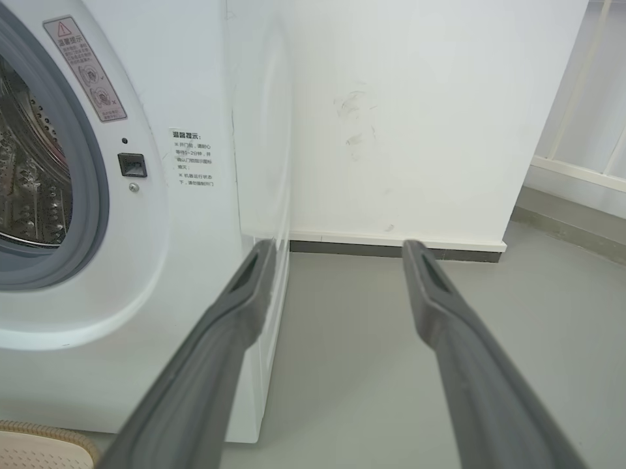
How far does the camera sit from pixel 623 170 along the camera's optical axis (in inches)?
45.32

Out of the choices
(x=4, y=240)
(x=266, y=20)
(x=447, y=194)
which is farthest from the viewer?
(x=447, y=194)

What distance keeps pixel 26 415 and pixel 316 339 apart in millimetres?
526

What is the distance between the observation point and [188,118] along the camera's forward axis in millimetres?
269

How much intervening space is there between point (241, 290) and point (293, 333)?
0.721m

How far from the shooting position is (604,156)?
118.5 centimetres

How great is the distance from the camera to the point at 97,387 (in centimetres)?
46.8

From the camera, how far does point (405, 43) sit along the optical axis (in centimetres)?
75.0

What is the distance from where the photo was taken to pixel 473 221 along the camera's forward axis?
961 mm

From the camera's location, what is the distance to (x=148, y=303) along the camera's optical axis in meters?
0.374

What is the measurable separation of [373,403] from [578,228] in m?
1.077

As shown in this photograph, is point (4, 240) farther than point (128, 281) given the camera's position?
Yes

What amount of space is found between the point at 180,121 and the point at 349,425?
0.571 metres

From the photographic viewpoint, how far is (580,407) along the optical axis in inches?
23.34

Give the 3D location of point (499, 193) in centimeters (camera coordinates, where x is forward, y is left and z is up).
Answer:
(90.9, -55.0, 12.3)

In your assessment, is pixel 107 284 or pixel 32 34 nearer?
pixel 32 34

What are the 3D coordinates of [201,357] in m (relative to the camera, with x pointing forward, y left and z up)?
(0.072, 0.024, -0.027)

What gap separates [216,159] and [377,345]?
1.990 ft

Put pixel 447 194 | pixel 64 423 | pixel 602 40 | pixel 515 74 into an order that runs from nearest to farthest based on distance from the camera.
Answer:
pixel 64 423
pixel 515 74
pixel 447 194
pixel 602 40

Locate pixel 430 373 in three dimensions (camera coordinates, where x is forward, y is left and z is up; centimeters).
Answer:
(67.4, -25.1, -29.8)

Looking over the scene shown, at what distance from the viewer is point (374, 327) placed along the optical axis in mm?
788

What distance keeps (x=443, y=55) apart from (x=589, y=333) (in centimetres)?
79.4

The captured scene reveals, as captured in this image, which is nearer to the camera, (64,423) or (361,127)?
(64,423)
